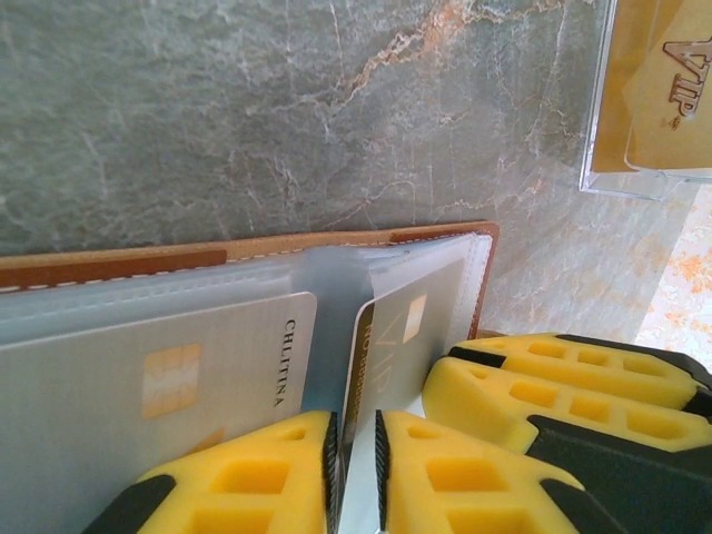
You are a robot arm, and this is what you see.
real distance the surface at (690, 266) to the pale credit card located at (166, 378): 66 cm.
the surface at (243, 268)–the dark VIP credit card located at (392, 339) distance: 4 cm.
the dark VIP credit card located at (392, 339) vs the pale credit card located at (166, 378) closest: The pale credit card.
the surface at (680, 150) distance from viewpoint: 17 cm.
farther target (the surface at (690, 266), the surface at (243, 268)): The surface at (690, 266).
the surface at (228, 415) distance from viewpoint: 7 cm.
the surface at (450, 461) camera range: 7 cm.
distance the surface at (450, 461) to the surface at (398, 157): 6 cm.
